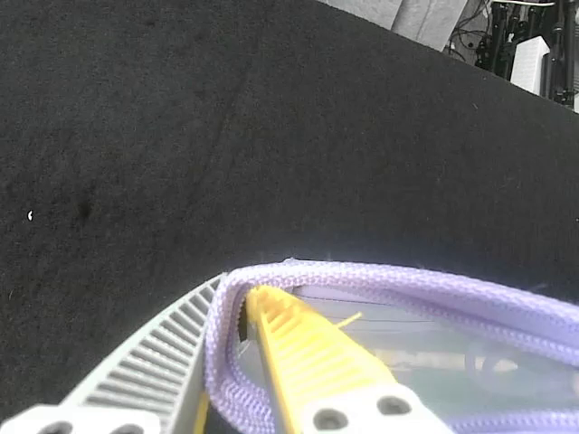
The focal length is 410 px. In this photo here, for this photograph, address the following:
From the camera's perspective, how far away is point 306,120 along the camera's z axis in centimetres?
34.2

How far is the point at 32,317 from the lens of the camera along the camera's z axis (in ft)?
0.914

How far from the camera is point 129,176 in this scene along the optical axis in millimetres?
315

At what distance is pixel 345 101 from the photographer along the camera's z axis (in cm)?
35.1

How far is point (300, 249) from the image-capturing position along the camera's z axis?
31.0 centimetres

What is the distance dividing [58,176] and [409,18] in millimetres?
378

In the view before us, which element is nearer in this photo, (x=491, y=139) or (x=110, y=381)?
(x=110, y=381)

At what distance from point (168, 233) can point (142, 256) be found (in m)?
0.024

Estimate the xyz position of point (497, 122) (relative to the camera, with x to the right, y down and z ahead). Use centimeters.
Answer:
(18.0, -8.4, 35.8)

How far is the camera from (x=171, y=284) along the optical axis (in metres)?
0.294

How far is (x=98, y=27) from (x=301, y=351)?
35.2 centimetres

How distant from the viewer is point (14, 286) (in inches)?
11.15

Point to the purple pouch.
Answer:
(407,289)

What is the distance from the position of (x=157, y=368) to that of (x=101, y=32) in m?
0.340

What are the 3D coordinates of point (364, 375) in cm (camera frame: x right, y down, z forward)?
(1.6, 3.4, 8.8)

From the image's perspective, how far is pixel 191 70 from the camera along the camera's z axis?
0.344 metres
